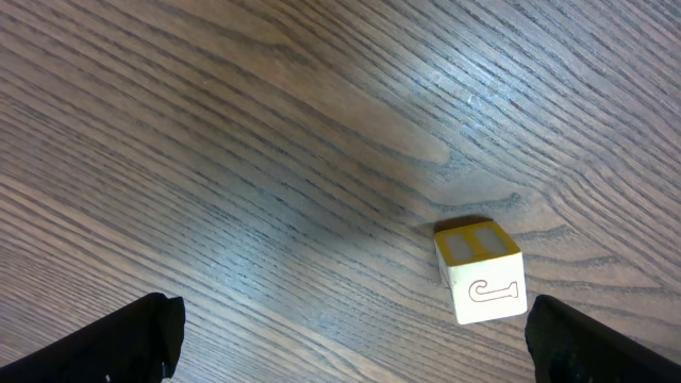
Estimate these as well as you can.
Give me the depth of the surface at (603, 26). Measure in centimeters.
13.3 centimeters
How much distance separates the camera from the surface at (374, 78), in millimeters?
143 millimeters
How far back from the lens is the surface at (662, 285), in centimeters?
17.2 centimeters
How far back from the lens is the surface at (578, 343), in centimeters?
7.0 centimeters
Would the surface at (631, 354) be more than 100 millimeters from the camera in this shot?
no
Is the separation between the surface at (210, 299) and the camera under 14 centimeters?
no
